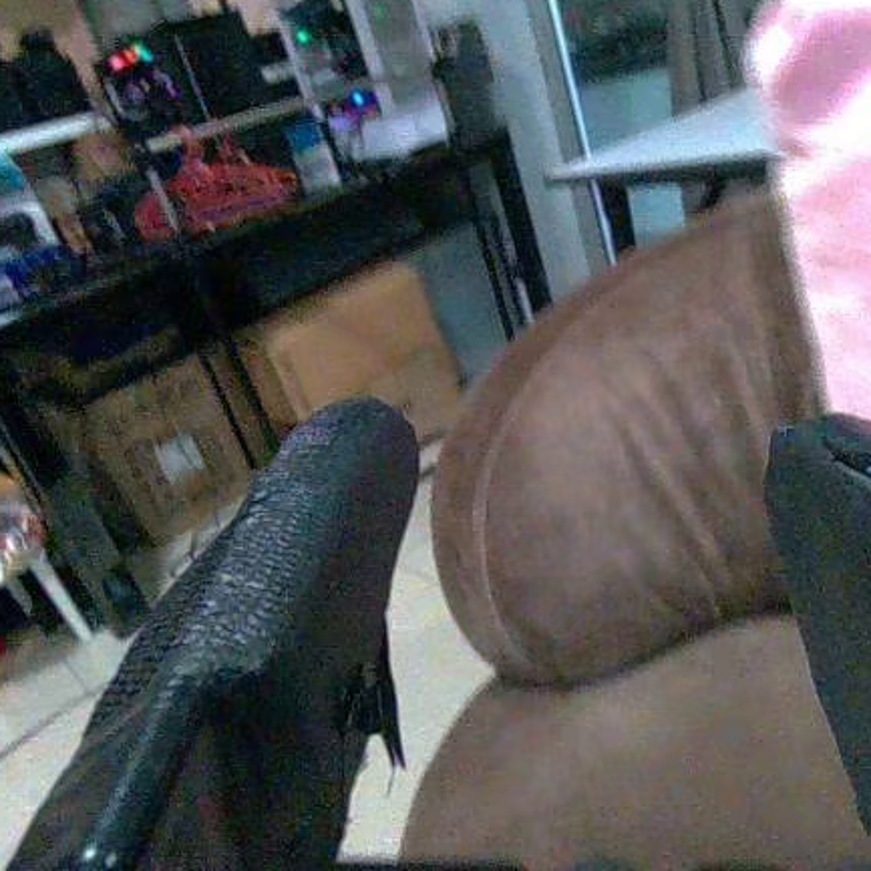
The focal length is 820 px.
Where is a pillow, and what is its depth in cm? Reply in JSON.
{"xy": [598, 519], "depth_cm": 69.2}
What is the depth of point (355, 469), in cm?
7.9
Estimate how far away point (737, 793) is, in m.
0.56
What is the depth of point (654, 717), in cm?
64.9
